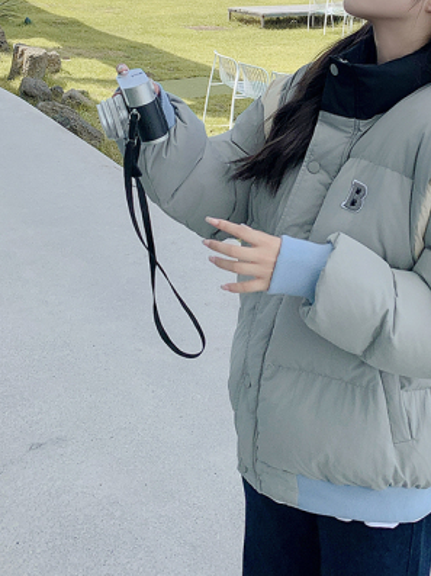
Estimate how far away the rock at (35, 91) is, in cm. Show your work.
Opposite edges: (19, 86), (53, 98)
True size ~ 32.5 cm
Size in the image = sqrt((53 - 19)**2 + (98 - 86)**2) = 36 px
Focal length ~ 780 px
Distance from the camera = focal length * true size / size in the image = 780 * 32.5 / 36 = 704.2 cm
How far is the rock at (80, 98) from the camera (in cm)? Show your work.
Opposite edges: (63, 92), (94, 106)
True size ~ 31.1 cm
Size in the image = sqrt((94 - 63)**2 + (106 - 92)**2) = 34 px
Distance from the camera = focal length * true size / size in the image = 780 * 31.1 / 34 = 713.5 cm
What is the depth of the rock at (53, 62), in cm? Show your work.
Opposite edges: (53, 50), (52, 74)
True size ~ 27.9 cm
Size in the image = sqrt((53 - 52)**2 + (74 - 50)**2) = 24 px
Distance from the camera = focal length * true size / size in the image = 780 * 27.9 / 24 = 906.8 cm
